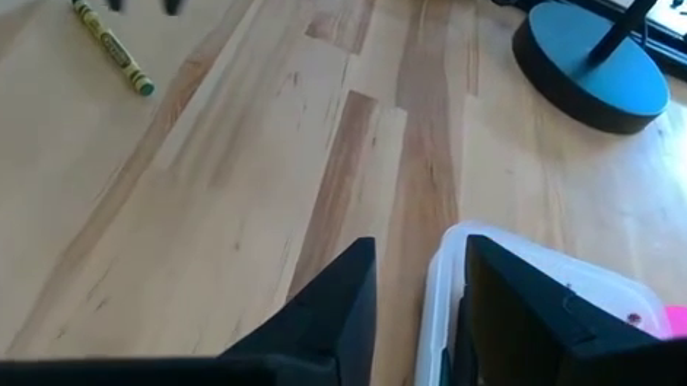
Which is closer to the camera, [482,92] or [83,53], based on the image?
[83,53]

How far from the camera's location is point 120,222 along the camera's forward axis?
0.745ft

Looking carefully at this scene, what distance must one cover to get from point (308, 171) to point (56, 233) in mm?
127

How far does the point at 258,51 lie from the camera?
321 mm

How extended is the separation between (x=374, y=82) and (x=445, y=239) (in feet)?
0.434

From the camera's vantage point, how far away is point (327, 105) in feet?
1.023

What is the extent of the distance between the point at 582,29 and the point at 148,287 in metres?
0.440

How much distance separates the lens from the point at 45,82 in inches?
10.11

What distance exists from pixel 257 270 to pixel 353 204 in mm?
69

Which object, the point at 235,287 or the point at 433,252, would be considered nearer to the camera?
the point at 235,287

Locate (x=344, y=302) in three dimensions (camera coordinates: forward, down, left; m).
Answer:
(0.073, 0.017, 0.000)

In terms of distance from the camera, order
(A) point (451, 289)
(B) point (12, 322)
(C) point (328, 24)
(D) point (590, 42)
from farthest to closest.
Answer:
1. (D) point (590, 42)
2. (C) point (328, 24)
3. (A) point (451, 289)
4. (B) point (12, 322)

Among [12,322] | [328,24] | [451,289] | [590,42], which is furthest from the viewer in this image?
[590,42]

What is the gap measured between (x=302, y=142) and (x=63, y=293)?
14.5 centimetres

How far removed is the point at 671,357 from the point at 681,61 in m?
0.589

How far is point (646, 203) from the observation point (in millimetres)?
360

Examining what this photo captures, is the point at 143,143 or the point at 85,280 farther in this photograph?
the point at 143,143

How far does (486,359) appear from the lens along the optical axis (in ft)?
0.285

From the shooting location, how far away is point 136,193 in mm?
237

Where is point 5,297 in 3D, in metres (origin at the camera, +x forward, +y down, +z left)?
(0.196, 0.042, 0.134)

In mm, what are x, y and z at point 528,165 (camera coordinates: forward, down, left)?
(342, -20, -137)

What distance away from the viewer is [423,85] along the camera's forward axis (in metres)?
0.357

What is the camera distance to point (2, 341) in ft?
0.615
